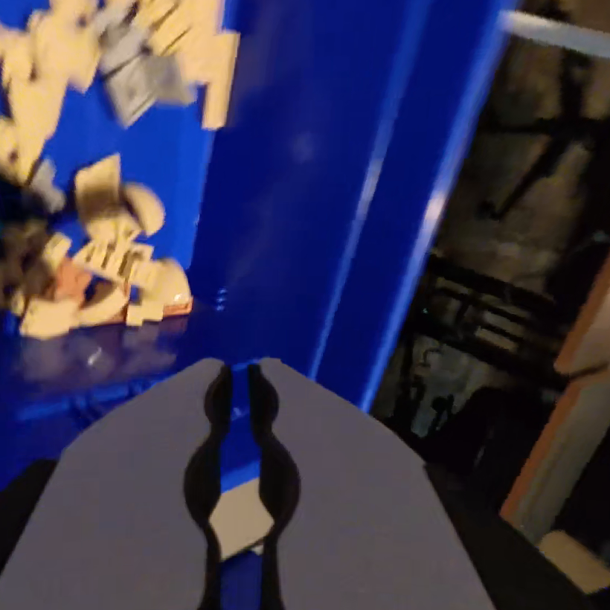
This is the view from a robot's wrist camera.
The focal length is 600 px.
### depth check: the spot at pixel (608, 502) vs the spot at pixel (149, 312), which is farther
the spot at pixel (608, 502)

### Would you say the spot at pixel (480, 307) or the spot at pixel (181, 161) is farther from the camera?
the spot at pixel (480, 307)

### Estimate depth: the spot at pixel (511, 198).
232.8 cm

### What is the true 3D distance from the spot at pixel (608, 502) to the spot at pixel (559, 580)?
244.2 cm

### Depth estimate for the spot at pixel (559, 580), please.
7.5 cm

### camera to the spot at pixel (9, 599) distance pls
6.4 cm

